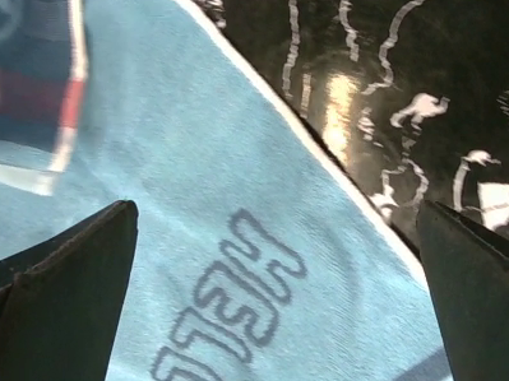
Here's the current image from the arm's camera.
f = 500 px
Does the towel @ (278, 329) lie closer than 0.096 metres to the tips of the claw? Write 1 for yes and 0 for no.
0
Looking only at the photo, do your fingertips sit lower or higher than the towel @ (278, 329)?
higher
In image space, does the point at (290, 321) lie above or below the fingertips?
below
